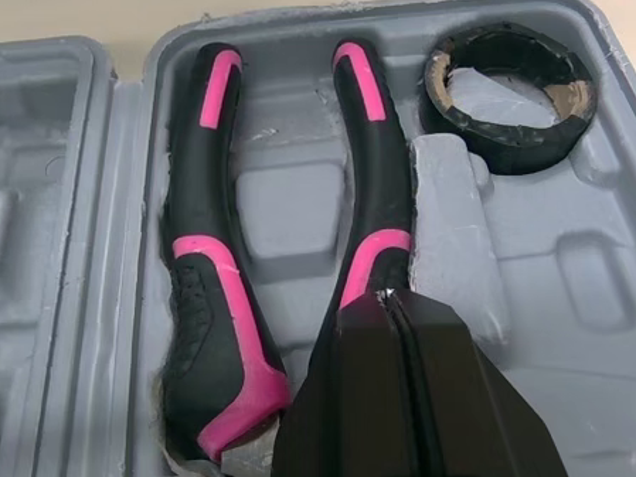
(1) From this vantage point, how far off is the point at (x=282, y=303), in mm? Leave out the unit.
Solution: 125
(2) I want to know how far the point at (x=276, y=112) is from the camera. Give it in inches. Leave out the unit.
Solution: 6
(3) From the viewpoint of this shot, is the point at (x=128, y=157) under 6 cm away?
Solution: No.
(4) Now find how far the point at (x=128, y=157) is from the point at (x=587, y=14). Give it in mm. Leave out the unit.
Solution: 127
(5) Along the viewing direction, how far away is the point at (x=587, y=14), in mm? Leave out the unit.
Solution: 152
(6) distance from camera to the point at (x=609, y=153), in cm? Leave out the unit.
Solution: 13
